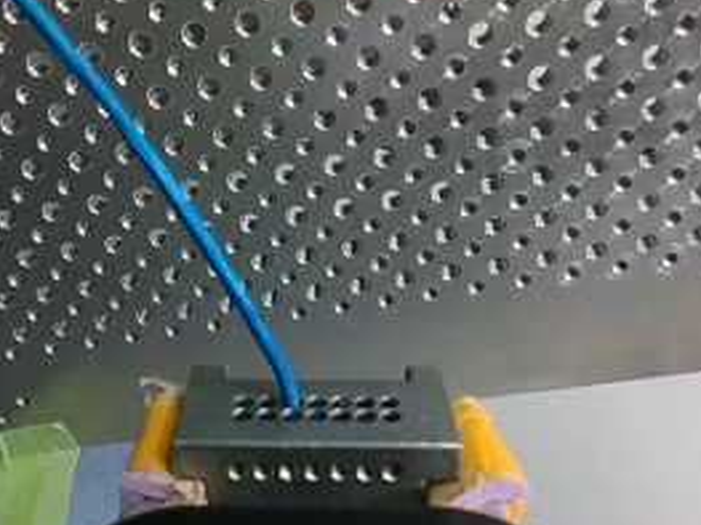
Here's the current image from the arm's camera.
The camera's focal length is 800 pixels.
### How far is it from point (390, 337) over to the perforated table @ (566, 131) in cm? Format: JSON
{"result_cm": 11.5}

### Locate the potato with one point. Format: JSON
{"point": null}

